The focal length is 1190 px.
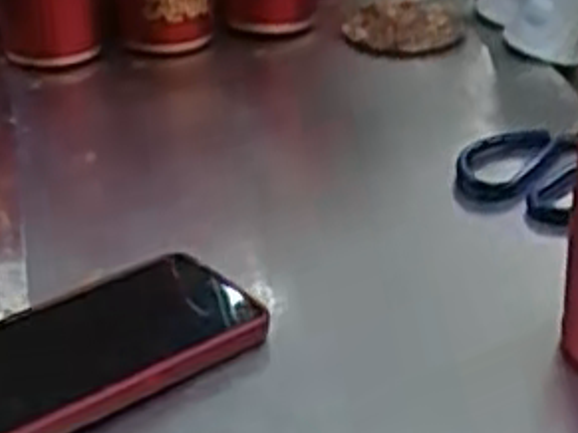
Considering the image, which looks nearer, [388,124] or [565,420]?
[565,420]

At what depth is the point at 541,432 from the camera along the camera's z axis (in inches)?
20.51

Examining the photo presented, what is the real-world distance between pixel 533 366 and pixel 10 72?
49.9 centimetres

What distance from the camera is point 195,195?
2.864ft

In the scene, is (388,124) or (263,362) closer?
(263,362)

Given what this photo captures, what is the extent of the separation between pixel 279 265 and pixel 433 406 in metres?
0.422

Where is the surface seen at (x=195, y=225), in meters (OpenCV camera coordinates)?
(-0.066, 0.006, 0.845)

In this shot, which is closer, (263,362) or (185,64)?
(263,362)

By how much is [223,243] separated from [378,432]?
0.362 meters

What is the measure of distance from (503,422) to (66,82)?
499mm

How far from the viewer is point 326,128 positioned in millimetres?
880

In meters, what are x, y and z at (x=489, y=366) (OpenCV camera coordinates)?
(0.094, 0.071, 0.567)

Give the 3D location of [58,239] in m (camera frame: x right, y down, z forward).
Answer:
(-0.164, 0.016, 0.843)

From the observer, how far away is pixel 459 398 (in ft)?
1.756

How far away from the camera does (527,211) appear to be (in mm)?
709

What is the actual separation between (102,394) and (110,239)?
30.9 cm

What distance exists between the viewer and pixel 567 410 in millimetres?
540

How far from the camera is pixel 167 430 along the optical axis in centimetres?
53.8

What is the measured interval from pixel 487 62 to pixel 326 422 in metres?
0.484

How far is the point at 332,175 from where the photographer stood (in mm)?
907

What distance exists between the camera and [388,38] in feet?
3.065
